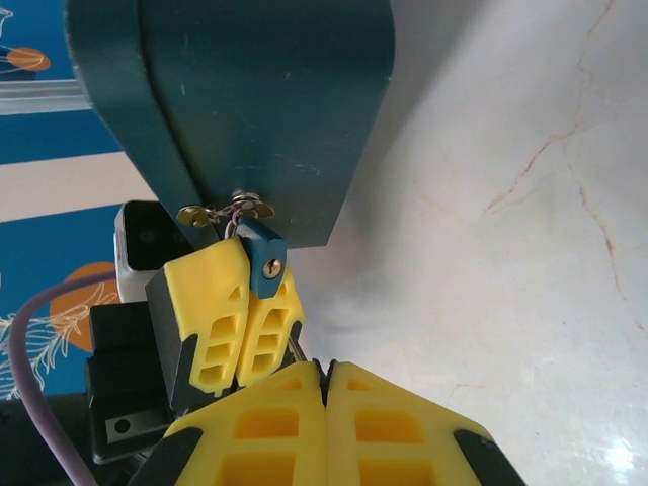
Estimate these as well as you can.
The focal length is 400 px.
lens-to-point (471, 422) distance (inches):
2.6
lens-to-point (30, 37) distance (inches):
25.1
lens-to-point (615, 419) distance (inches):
4.7
